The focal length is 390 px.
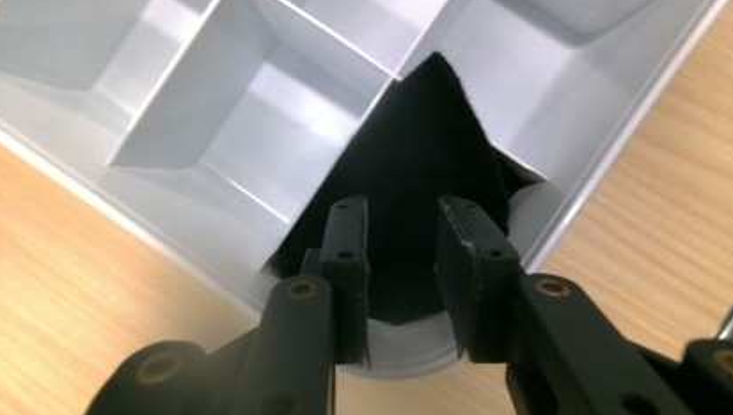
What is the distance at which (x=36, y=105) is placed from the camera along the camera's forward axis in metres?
0.13

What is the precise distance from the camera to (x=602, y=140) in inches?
4.11

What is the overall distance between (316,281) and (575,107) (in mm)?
118

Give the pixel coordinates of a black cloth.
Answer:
[428, 153]

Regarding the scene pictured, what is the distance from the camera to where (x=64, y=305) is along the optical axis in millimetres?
184

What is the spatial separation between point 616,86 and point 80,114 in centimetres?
19.2

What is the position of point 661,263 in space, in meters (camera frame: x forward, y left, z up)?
(0.176, -0.136, -0.026)

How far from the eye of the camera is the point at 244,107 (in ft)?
0.58

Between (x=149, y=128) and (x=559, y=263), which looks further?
(x=559, y=263)

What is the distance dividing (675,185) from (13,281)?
31.5 cm

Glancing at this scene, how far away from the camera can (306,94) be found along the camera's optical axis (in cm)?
17.7

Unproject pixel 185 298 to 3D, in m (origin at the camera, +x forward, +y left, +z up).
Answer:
(0.182, 0.085, -0.043)

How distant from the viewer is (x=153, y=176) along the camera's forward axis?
141 millimetres

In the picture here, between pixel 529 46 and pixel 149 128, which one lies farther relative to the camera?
pixel 529 46

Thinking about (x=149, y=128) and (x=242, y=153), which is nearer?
(x=149, y=128)

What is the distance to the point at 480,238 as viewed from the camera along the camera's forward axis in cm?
7.9

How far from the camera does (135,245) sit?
18.2 centimetres

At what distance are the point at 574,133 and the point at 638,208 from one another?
0.08 m
